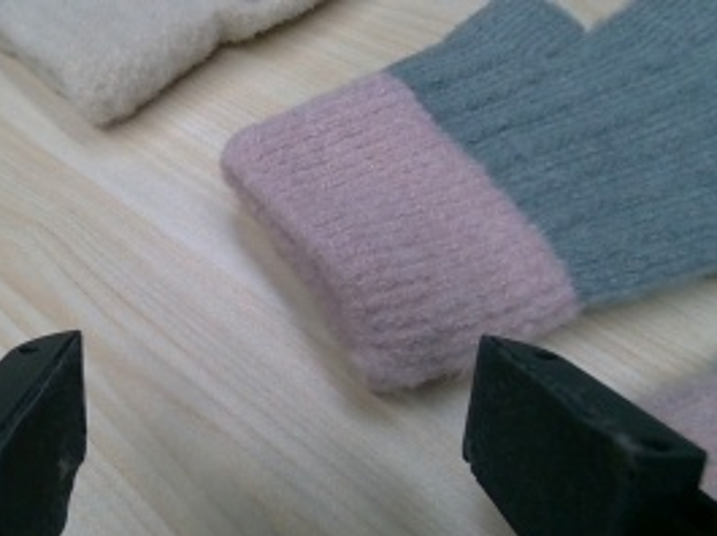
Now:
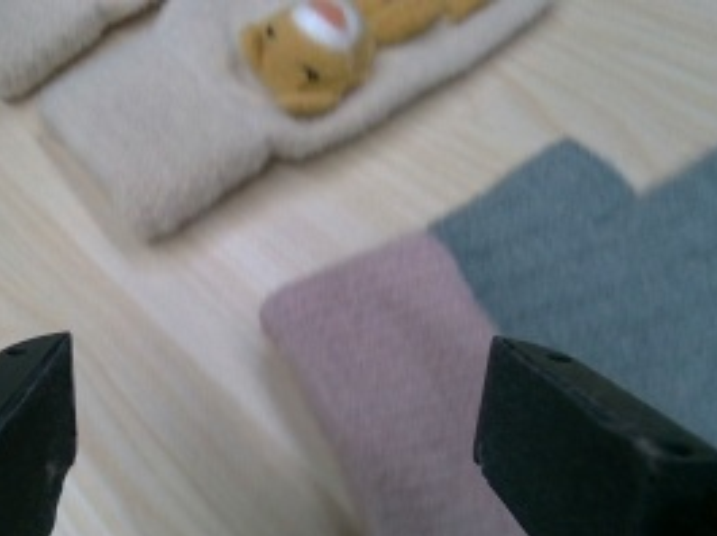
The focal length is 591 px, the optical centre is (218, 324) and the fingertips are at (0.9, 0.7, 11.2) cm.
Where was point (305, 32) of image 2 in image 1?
out of view
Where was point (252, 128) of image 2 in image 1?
[200, 6]
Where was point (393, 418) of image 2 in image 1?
[364, 225]
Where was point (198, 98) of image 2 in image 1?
out of view
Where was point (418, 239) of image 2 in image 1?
[371, 77]
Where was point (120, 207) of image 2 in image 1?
[73, 90]
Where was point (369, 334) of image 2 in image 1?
[331, 158]
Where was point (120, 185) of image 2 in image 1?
[71, 67]
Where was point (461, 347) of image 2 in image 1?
[426, 162]
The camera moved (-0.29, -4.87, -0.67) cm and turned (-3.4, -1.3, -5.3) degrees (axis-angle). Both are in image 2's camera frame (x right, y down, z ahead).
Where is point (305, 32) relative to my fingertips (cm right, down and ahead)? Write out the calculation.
Match in image 1: out of view, so can't triangulate
Depth by eye ≈ 18.1 cm
Right of the camera = (x - centre x) * depth / focal length = (305 - 218) * 18.1 / 591 = 2.7 cm
Down from the camera = (y - centre y) * depth / focal length = (32 - 324) * 18.1 / 591 = -8.9 cm
Offset = (right, down, depth) - fingertips = (2.7, -8.9, 18.1) - (0.9, 0.7, 11.2) = (1.8, -9.6, 6.9) cm
Is that point where the fingertips would close? no
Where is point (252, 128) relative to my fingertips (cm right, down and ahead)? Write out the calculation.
Match in image 1: (200, 6)
Lens distortion: small
With the camera's turn undone = (200, 6) rotated by (3.4, 1.3, 5.3) degrees = (245, -40)
Shift in y = -40 - 128 = -168 px
Pixels from centre = -40 - 324 = -364 px
Depth = (focal length * move down - pixels from centre * move ahead) / shift = (591 * (-4.87) - (-364) * (-0.67)) / (-168) = (-2878.17 - 243.88) / (-168) = -3122.05 / (-168) = 18.6 cm
Right of the camera = (x - centre x) * depth / focal length = (252 - 218) * 18.6 / 591 = 1.1 cm
Down from the camera = (y - centre y) * depth / focal length = (128 - 324) * 18.6 / 591 = -6.2 cm
Offset = (right, down, depth) - fingertips = (1.1, -6.2, 18.6) - (0.9, 0.7, 11.2) = (0.2, -6.9, 7.4) cm
Is that point where the fingertips would close? no
